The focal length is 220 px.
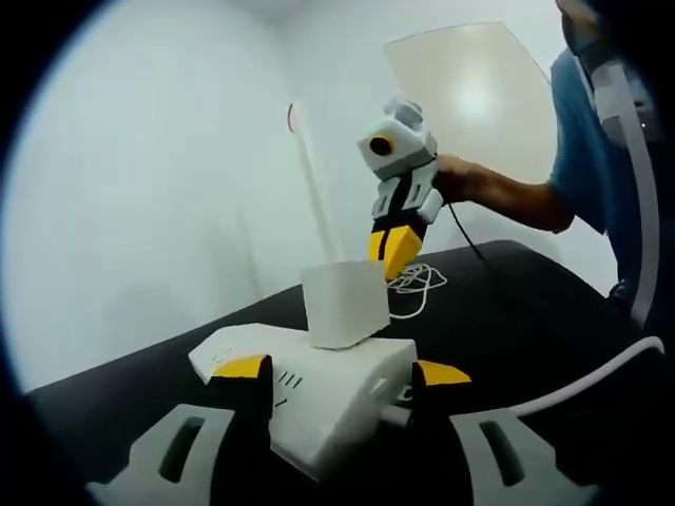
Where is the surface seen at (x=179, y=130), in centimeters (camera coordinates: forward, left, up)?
(42.3, 46.0, 36.1)

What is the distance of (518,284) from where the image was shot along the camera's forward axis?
232 millimetres

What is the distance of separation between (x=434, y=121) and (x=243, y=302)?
33.95 inches

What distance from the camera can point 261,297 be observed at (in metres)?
0.613

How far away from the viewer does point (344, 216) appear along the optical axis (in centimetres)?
87.1

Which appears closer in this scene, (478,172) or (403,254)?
(403,254)

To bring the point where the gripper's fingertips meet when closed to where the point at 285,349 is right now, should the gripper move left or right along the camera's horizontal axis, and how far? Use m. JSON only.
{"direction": "left", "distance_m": 0.037}

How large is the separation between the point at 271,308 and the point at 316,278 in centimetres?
37.9

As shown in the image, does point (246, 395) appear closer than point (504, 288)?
Yes

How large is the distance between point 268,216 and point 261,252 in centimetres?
12.9

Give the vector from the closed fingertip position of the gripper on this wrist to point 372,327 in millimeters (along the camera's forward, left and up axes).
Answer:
(17, -22, 5)

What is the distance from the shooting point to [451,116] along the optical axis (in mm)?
612

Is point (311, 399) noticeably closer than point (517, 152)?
Yes

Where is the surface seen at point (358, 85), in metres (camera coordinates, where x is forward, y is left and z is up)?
(0.739, -0.064, 0.732)

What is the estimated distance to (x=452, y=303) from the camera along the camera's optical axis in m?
0.251

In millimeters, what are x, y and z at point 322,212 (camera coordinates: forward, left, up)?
(426, 40, 89)

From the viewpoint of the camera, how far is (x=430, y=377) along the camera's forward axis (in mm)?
83

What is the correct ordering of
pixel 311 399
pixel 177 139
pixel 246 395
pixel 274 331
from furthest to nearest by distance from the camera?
pixel 177 139 → pixel 274 331 → pixel 311 399 → pixel 246 395

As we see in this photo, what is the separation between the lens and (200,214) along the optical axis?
48.4 centimetres

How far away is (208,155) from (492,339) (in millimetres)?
731

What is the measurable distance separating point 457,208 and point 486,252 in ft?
0.837

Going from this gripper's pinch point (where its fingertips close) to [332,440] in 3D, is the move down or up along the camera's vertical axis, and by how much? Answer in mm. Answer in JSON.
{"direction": "down", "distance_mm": 24}

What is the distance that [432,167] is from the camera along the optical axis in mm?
201

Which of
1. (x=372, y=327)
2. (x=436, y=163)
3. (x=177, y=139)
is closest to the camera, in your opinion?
(x=372, y=327)

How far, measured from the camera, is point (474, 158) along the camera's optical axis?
61.3 cm

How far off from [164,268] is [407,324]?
1.621 feet

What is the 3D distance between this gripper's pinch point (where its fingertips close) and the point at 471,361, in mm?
100
